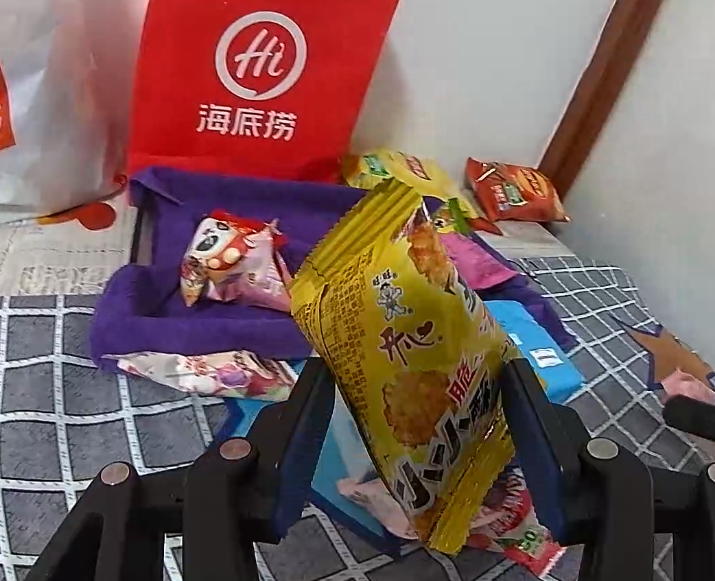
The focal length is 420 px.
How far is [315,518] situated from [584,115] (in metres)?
0.742

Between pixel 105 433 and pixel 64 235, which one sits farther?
pixel 64 235

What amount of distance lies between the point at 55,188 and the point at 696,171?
2.691ft

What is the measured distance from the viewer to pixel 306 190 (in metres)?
0.420

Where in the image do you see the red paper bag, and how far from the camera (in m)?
(261,52), 0.328 m

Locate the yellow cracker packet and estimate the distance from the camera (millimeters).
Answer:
(408, 354), 91 millimeters

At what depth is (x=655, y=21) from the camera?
482 mm

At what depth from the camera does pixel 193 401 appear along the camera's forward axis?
0.225 meters

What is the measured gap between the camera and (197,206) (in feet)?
1.204

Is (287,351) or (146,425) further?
(287,351)

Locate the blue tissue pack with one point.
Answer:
(532,347)

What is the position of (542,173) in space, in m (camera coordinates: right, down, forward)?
(0.344, -0.218, 0.719)

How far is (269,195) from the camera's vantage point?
40.4 cm

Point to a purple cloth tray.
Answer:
[178, 313]

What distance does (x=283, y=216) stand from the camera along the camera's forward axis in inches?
16.08

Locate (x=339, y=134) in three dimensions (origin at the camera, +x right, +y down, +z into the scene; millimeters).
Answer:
(-21, -156, 407)

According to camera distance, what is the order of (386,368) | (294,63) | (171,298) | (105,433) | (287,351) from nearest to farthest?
(386,368)
(105,433)
(287,351)
(171,298)
(294,63)

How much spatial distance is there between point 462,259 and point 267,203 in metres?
0.198

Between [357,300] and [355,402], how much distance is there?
0.025 metres

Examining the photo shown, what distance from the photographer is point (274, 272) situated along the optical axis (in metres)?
0.270

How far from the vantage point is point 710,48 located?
0.407 m
